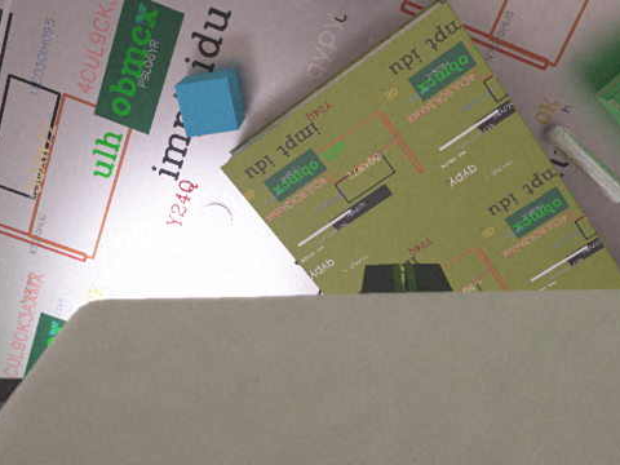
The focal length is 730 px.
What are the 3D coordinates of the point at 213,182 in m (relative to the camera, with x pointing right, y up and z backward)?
(-0.063, 0.033, -0.485)

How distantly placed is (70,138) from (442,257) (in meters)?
0.250

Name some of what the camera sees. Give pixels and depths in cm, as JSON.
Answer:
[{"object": "cube", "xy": [209, 102], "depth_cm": 43.3}, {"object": "book", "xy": [419, 175], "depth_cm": 43.7}, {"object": "screwdriver", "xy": [592, 168], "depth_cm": 45.2}]

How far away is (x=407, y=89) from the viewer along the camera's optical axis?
1.372ft

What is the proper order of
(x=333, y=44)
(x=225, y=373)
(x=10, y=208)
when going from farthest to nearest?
(x=10, y=208)
(x=333, y=44)
(x=225, y=373)

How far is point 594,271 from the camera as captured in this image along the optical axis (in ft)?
1.489

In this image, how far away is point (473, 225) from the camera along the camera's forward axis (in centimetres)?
44.7

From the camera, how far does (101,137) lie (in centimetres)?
47.8

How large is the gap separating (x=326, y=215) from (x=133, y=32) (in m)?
0.161

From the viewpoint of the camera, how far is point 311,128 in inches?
16.94

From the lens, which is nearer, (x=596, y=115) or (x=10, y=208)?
(x=596, y=115)

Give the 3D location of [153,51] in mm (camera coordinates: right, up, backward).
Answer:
(-96, 112, -455)

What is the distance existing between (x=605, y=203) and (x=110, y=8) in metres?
0.337

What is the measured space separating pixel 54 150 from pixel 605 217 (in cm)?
36.4

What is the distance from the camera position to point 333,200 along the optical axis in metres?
0.446

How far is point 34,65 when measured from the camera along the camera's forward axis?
0.463 m

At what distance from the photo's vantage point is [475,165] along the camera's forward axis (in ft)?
1.420

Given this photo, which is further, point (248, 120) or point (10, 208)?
point (10, 208)
